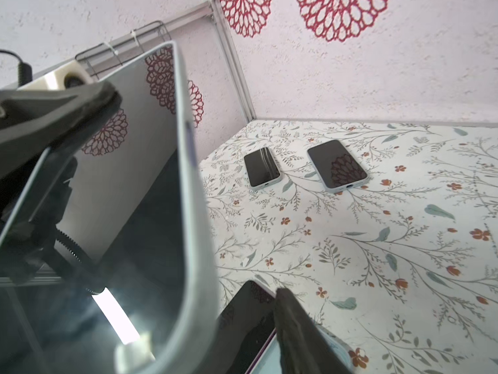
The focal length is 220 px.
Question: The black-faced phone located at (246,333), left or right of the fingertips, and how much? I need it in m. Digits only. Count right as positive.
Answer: 0.025

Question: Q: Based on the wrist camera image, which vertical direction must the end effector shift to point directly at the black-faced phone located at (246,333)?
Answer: down

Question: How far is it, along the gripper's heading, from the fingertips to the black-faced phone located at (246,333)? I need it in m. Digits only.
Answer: 0.101

